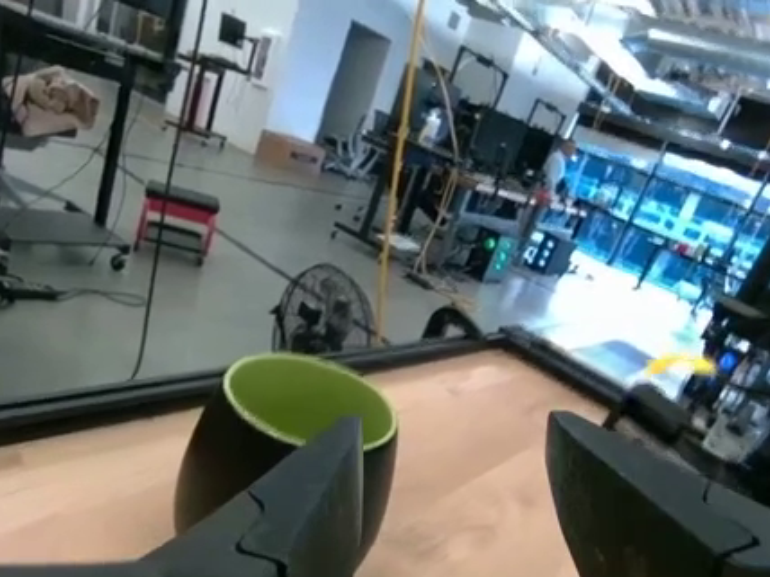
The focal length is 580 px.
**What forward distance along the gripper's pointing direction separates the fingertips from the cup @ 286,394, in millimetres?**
180 mm.

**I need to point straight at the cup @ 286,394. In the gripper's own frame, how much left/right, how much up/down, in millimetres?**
Left 69 mm, then down 81 mm.

